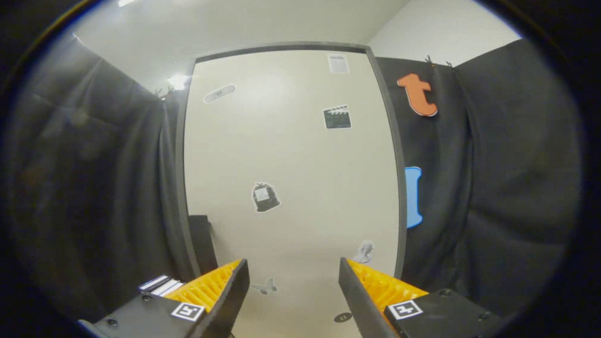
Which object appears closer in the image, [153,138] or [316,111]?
[316,111]

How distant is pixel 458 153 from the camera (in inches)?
29.65

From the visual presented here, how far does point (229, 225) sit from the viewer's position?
0.281 m

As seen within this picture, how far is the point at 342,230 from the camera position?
11.55 inches

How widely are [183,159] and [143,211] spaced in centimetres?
92.9

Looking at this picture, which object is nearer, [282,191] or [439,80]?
[282,191]

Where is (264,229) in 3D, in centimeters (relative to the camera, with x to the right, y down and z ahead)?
(-5.6, 10.6, 28.5)

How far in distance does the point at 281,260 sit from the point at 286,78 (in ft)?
1.167

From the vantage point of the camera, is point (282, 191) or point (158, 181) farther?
point (158, 181)

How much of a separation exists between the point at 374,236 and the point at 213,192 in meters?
0.277

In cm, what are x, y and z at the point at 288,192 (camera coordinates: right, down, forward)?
(-1.8, 4.0, 29.3)

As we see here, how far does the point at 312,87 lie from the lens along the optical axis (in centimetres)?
31.4

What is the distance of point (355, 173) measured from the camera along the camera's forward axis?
0.303 m

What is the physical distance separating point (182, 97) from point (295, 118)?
221mm

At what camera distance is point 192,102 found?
29.9cm

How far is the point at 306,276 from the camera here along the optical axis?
28.3 cm

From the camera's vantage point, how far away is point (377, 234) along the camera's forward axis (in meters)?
0.296

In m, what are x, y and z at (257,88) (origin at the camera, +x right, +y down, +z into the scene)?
(-0.073, -0.160, 0.309)

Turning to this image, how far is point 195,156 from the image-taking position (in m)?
0.289

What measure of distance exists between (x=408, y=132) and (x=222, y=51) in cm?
87.7

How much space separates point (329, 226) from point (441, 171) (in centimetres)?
83.9
